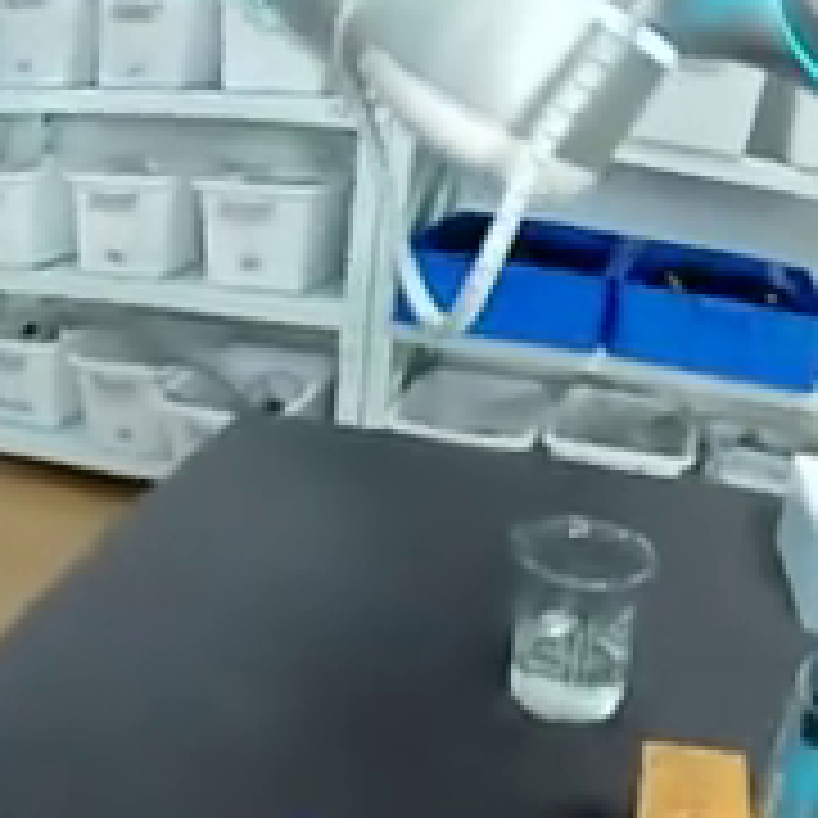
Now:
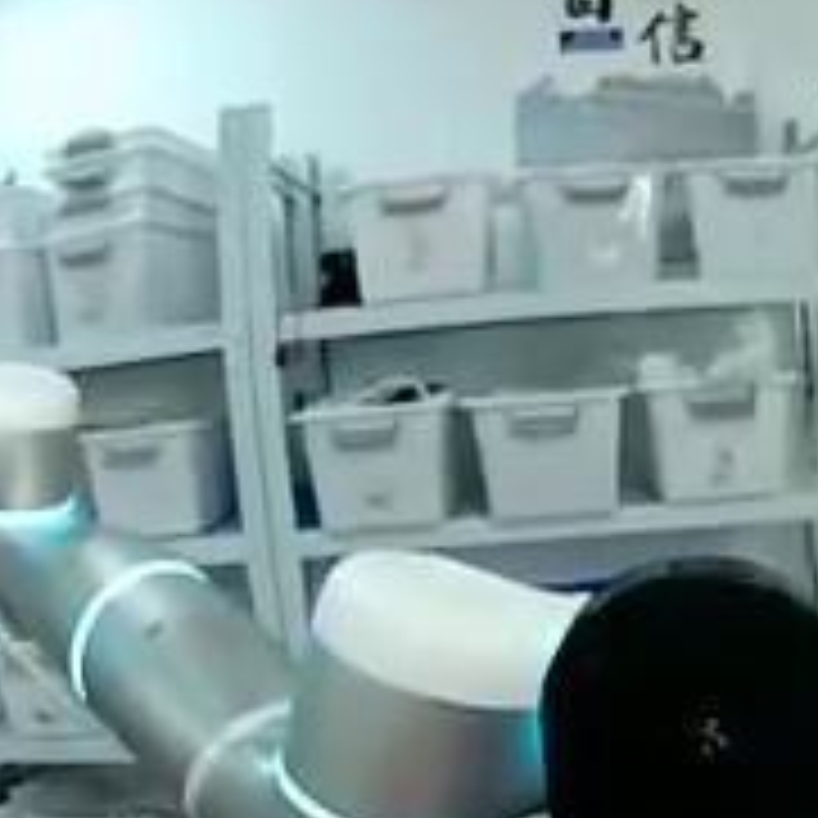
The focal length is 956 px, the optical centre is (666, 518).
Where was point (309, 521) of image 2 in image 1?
hidden
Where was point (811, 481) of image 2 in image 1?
out of view
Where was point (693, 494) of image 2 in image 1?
[817, 165]
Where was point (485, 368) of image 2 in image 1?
hidden
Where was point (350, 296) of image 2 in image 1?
out of view
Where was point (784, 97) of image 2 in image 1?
out of view
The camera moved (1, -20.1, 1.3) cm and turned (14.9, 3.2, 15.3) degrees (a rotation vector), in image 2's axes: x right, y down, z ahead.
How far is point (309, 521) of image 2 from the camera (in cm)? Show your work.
Same point in image 1: hidden, so can't triangulate
Estimated depth ≈ 177.9 cm
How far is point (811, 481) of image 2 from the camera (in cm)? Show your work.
Same point in image 1: out of view, so can't triangulate
Estimated depth ≈ 218.9 cm
